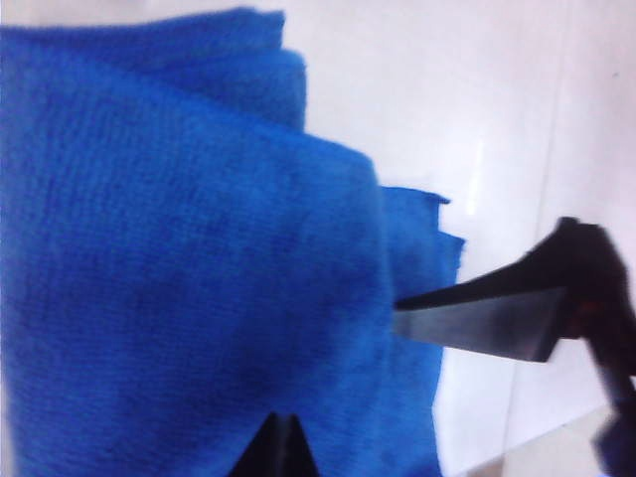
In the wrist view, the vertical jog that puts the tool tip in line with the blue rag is 1.0 cm up.
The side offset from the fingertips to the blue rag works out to 2.6 cm left.
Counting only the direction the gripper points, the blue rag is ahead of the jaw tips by 4.9 cm.
